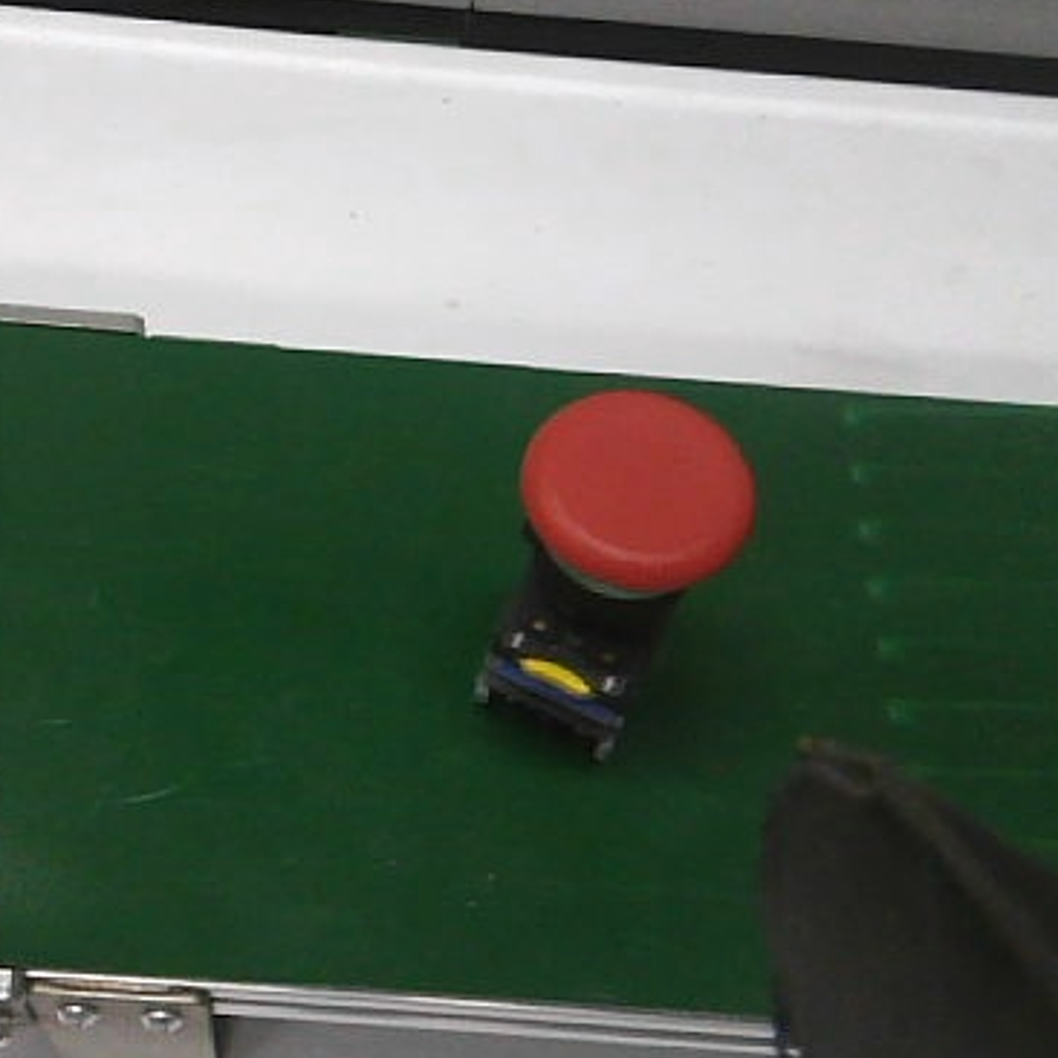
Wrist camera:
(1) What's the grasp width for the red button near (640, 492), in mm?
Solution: 37 millimetres
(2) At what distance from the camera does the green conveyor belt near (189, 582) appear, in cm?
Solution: 30.2 centimetres
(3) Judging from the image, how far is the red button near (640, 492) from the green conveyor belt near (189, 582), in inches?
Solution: 4.3 inches
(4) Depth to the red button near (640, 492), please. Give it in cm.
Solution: 23.3 centimetres
